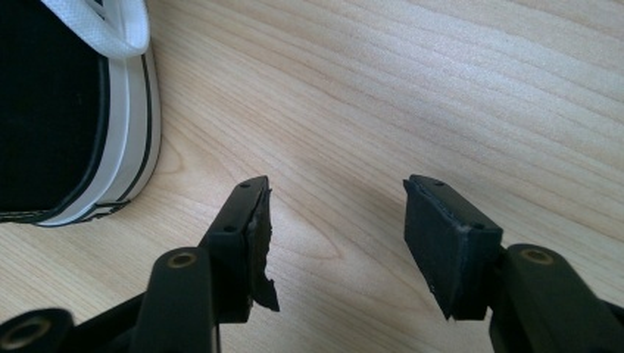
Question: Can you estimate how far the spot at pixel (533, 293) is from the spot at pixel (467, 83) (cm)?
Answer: About 8.7 cm.

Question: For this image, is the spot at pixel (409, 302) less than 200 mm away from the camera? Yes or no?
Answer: Yes.

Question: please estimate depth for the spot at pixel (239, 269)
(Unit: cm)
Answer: About 7.0 cm.

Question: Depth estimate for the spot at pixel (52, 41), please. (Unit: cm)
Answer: About 9.4 cm.

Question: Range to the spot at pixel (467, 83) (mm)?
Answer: About 120 mm.

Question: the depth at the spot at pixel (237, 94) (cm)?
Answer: About 13.3 cm.

